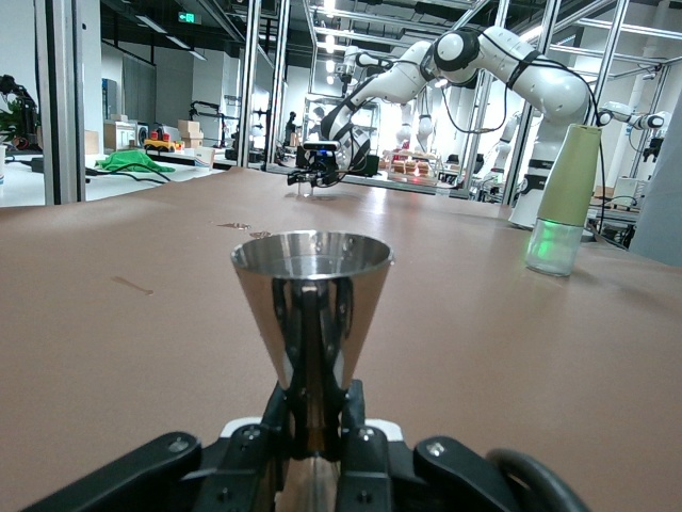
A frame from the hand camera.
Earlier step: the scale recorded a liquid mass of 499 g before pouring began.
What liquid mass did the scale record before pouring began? The scale recorded a liquid mass of 499 g.
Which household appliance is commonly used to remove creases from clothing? An iron
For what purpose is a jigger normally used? Measuring liquids for drinks
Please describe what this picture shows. A gripper holds a shiny metal vessel above a brown work surface, with a white robotic arm and workshop equipment in the background.
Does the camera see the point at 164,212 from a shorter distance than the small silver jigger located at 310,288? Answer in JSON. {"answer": false}
